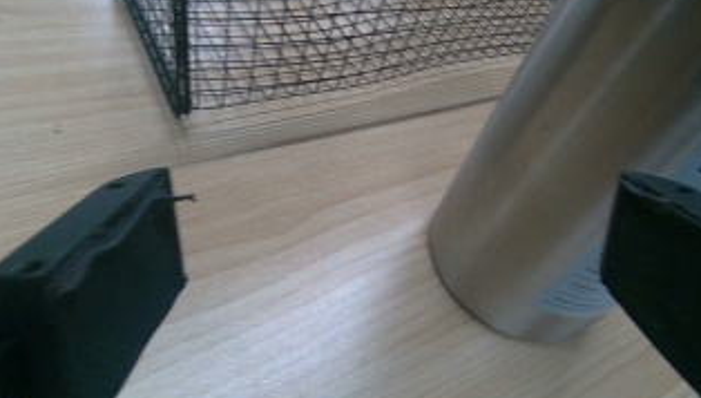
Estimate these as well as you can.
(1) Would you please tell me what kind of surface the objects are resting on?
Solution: They are resting on a light surface with a wood-grain look.
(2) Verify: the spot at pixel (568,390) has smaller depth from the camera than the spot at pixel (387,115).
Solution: Yes
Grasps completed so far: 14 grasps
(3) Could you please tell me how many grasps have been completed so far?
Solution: So far, 14 grasps have been completed.
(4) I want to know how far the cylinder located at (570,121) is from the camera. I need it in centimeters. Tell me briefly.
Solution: Estimated at 13.9 cm.
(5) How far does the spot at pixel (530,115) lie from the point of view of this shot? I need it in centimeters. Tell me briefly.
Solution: Approximately 15.3 cm.
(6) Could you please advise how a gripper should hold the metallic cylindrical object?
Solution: Firmly around its sides
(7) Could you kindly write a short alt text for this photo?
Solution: A silver cylinder stands near a black wire mesh item, with dark gripper fingers at the edges of the view.
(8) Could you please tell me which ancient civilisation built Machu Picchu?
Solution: The Inca
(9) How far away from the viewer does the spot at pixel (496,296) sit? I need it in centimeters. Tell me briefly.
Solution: 19.0 cm.
